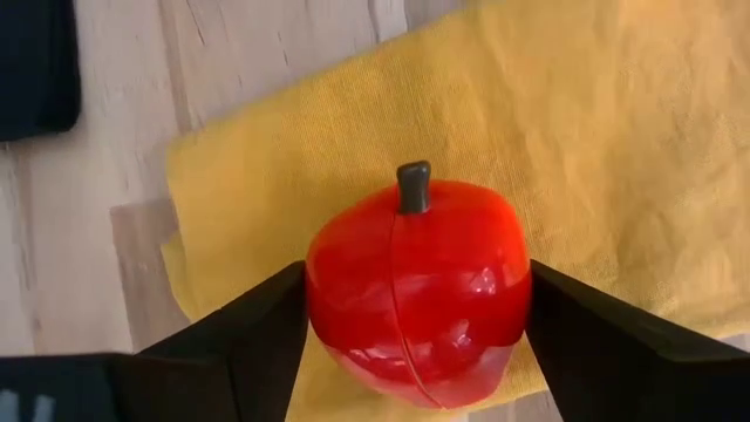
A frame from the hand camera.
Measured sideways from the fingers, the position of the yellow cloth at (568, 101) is 45 millimeters to the right.
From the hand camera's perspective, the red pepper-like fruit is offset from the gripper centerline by 15 millimeters up.
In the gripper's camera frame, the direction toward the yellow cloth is up.
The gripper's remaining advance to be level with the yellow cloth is 21 millimeters.
